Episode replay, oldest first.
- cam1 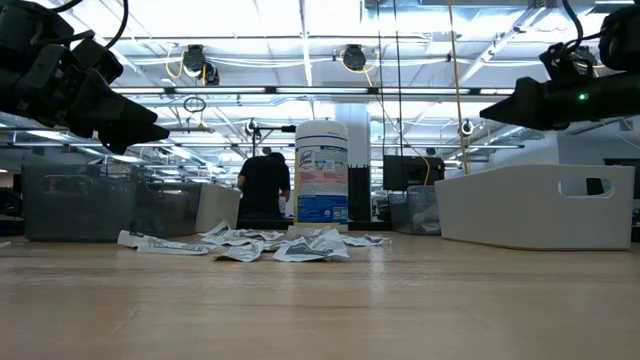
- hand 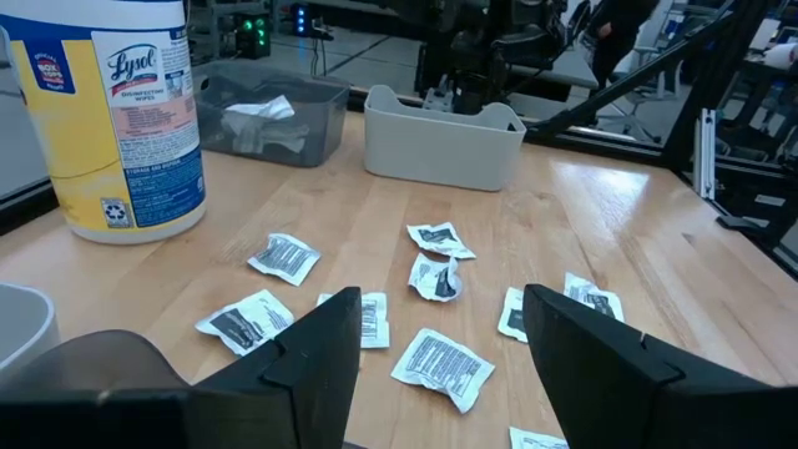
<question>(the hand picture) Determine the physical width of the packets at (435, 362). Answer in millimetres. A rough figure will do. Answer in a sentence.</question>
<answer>Edge to edge, the packets at (435, 362) spans 54 mm.</answer>
